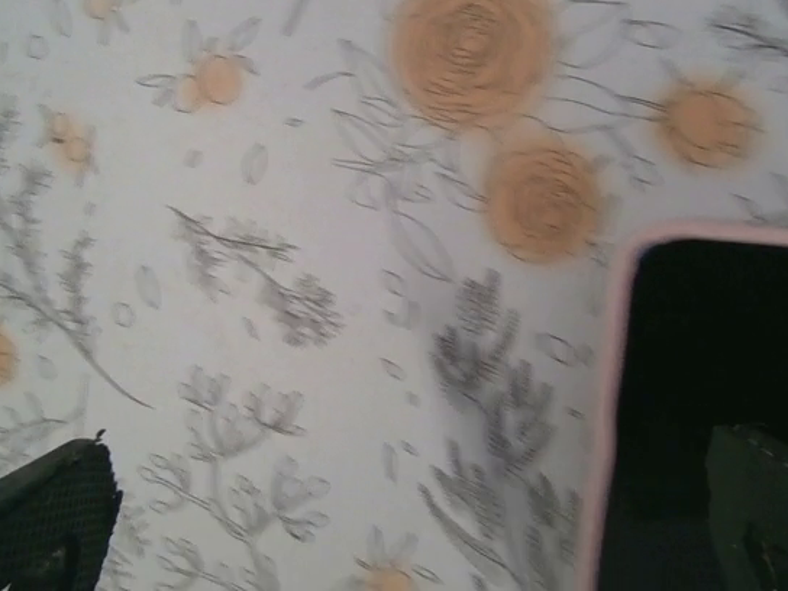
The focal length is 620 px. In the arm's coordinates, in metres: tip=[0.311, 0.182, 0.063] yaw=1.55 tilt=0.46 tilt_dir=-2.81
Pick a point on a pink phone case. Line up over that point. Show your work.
Pink phone case: at (682, 229)
Where the gripper would land: (458, 384)
Error right in the image ≈ 0.051 m
Error up in the image ≈ 0.037 m
Image right, in the arm's axes = (cos(yaw), sin(yaw)) = (cos(1.55), sin(1.55)) = (0.021, 1.000)
Image up, in the arm's axes = (-sin(yaw), cos(yaw)) = (-1.000, 0.021)
Move = error right * image right + error up * image up = 0.051 * (0.021, 1.000) + 0.037 * (-1.000, 0.021) = (-0.036, 0.052) m
New position = tip + move = (0.311, 0.182) + (-0.036, 0.052) = (0.275, 0.234) m
Distance to move = sqrt((-0.036)^2 + 0.052^2) = 0.063 m
Lined up before moving (within 0.02 m)? 0.063 >= 0.02, so no
